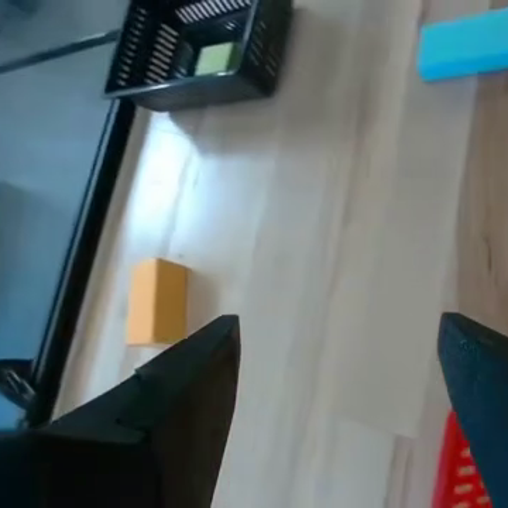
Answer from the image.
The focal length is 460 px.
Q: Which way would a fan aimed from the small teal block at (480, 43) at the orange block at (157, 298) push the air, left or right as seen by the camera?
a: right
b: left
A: b
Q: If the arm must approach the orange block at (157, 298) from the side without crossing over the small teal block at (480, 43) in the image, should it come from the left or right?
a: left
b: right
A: a
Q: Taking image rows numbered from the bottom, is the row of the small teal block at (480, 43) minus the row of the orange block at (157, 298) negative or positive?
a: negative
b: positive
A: b
